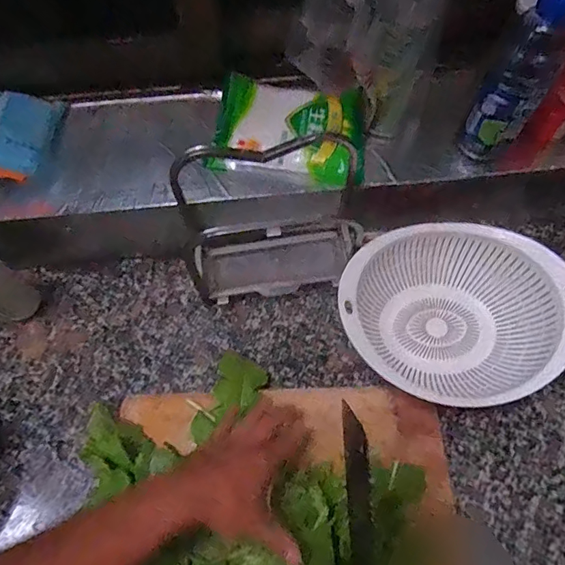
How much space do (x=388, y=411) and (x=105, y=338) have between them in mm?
395

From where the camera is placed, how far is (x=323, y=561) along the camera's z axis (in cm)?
43.6

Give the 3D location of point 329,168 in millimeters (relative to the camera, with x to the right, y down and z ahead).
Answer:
(60, -148, 570)

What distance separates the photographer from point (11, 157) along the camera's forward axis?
0.56m

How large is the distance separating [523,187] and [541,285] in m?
0.21

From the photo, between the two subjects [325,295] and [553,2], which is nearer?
[553,2]

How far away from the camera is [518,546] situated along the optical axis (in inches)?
19.47

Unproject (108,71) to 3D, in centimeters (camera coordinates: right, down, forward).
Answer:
(-23.6, -28.7, 59.8)

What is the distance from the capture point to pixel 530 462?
533 millimetres

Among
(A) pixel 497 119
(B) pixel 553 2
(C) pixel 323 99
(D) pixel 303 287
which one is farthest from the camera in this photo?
(D) pixel 303 287

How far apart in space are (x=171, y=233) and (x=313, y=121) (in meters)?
0.27

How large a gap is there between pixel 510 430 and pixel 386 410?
0.16 m

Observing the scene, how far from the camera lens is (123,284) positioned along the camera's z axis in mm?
654

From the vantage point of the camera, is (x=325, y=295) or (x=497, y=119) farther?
(x=325, y=295)

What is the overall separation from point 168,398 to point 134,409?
1.69 inches

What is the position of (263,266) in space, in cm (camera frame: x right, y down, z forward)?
(-2.8, -2.4, 65.1)

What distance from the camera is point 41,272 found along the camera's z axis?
2.210 feet

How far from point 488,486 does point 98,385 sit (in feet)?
1.66

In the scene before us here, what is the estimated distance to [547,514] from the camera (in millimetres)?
505

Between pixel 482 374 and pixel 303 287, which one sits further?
pixel 303 287

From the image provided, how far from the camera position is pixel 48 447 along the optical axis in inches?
21.81

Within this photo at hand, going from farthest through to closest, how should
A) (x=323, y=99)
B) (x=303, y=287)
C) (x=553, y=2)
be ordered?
1. (x=303, y=287)
2. (x=323, y=99)
3. (x=553, y=2)

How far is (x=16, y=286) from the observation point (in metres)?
0.66
